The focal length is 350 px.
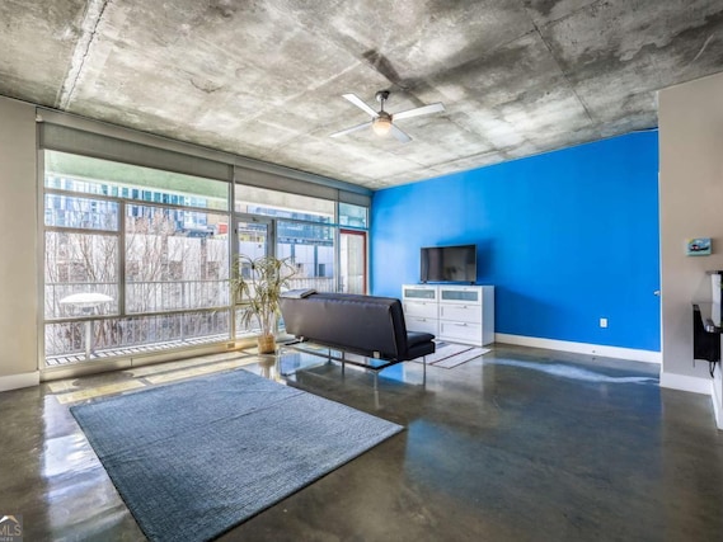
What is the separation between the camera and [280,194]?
20.4 feet

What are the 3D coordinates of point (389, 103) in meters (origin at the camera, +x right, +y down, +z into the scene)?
(0.29, -1.81, 3.81)

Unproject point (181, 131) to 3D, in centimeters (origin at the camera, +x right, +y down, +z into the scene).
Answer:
(-235, -182, 446)

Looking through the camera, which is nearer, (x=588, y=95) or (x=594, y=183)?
(x=588, y=95)

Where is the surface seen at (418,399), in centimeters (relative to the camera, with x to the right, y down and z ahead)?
(54, 122, 336)

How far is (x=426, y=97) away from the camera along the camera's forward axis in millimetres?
3687

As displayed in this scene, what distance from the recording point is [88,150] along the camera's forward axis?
4093 mm

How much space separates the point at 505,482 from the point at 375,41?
319cm

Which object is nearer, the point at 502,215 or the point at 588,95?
the point at 588,95

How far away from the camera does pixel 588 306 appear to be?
518 centimetres

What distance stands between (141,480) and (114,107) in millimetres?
3787

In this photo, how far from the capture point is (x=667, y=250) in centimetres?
366

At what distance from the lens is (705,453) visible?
239 cm

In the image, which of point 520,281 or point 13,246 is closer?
point 13,246

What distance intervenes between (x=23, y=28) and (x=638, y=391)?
6.12 m

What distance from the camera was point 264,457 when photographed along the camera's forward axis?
2.28 meters

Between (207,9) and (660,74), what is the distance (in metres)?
3.96

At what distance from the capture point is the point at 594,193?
5138mm

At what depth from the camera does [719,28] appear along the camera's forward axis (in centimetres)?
274

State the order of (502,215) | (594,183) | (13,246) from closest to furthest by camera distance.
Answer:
1. (13,246)
2. (594,183)
3. (502,215)

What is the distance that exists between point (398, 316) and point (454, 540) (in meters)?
2.03

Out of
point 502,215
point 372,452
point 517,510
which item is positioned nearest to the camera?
point 517,510

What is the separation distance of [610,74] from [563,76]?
415mm
